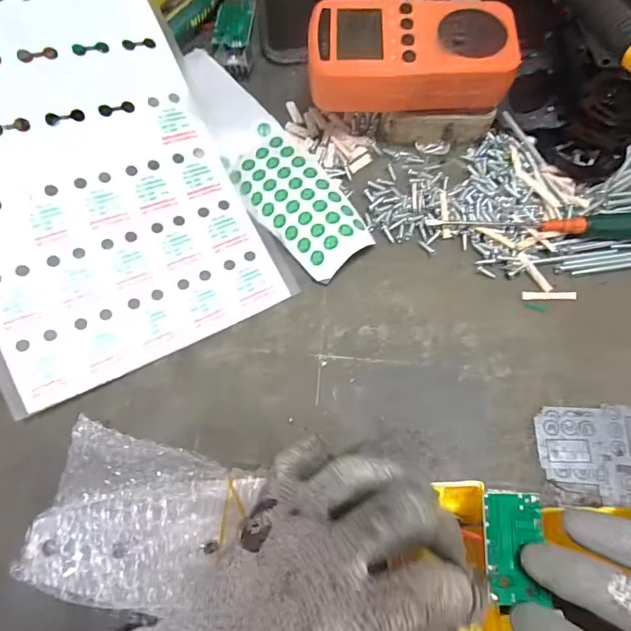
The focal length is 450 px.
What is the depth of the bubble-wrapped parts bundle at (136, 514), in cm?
23.3
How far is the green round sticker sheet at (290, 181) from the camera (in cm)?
31.3
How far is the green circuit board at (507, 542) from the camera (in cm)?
20.6
